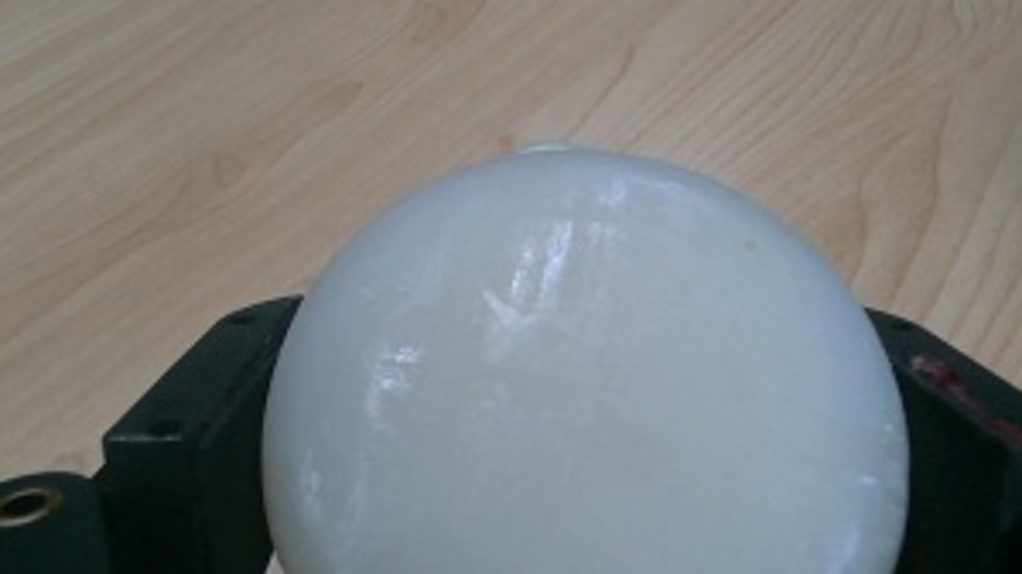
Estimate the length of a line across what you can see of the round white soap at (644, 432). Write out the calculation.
Actual size ≈ 6.2 cm
Endpoints: (268, 432), (904, 432)
Size in pixels = 904 - 268 = 636 px
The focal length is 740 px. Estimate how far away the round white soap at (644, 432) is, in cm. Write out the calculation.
Depth = focal length × actual size / size in pixels = 740 × 6.2 / 636 = 7.2 cm
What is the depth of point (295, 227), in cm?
24.5
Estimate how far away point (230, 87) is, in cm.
27.6
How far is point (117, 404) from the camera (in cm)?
21.8
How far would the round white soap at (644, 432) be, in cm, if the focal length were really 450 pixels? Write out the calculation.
Depth = focal length × actual size / size in pixels = 450 × 6.2 / 636 = 4.4 cm
